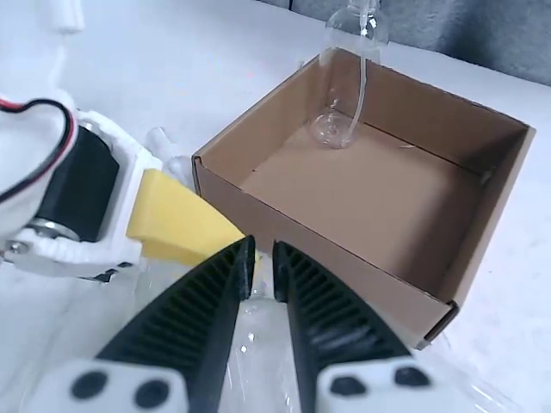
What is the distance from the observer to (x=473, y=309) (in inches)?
9.52

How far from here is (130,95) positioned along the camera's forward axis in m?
0.36

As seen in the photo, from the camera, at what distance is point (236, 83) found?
386mm

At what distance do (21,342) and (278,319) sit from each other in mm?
136

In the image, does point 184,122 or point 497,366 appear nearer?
point 497,366

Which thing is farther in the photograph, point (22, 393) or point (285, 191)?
point (285, 191)

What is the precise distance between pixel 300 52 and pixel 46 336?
1.173 ft

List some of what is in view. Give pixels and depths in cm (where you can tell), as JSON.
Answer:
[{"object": "box", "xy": [371, 181], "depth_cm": 30.6}, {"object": "bottle", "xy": [344, 77]}]

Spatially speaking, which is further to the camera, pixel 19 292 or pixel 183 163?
pixel 183 163

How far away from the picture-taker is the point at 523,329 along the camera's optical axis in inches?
9.40

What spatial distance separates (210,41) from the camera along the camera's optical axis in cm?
43.0

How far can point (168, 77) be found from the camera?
0.38m

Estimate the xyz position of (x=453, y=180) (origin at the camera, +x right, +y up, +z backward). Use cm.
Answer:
(13.6, 2.1, -31.2)

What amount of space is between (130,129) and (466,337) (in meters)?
0.29

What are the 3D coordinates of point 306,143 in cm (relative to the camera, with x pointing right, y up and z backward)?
(2.0, 5.5, -33.3)

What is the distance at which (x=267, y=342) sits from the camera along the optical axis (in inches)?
8.22

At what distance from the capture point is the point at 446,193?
0.30 metres

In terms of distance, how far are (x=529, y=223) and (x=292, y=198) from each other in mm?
179
